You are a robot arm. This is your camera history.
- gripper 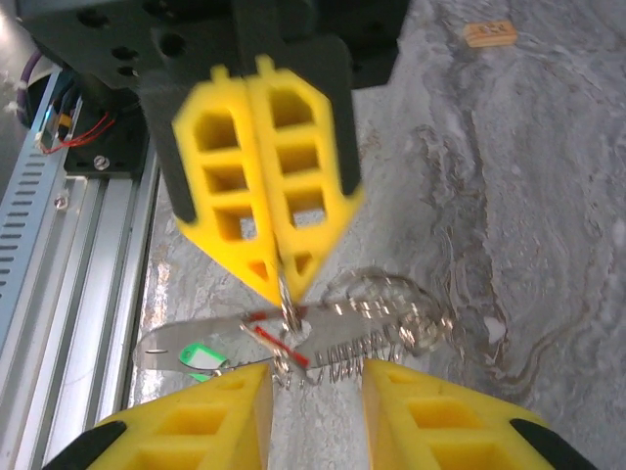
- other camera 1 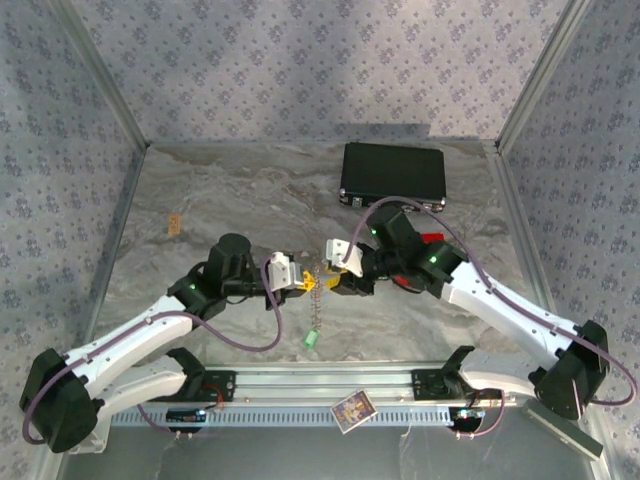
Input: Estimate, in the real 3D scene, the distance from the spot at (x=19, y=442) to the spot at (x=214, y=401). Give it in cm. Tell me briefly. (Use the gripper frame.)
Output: Measured in 3D, the distance from the spot at (x=19, y=442) to the spot at (x=214, y=401) is 28.5cm.
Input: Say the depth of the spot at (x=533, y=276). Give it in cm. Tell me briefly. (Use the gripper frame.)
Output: The distance from the camera to the spot at (x=533, y=276) is 34.6cm.
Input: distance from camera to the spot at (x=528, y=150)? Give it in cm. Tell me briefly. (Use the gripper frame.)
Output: Relative to the camera, the spot at (x=528, y=150) sits at a depth of 41.5cm.
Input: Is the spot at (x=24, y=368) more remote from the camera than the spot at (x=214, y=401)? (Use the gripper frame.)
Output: yes
